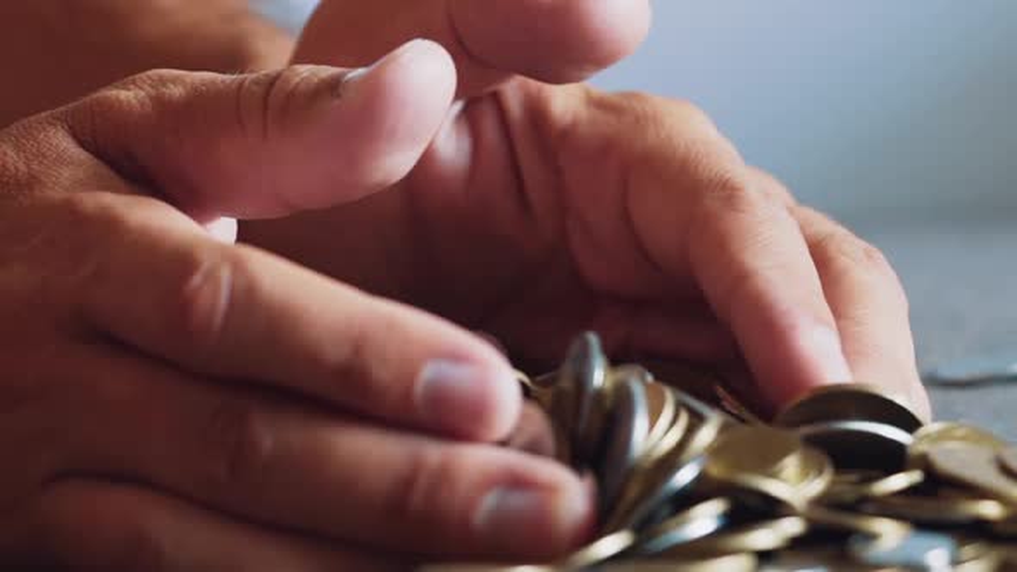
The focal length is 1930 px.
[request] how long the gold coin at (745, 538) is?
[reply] Maybe 2.2 cm.
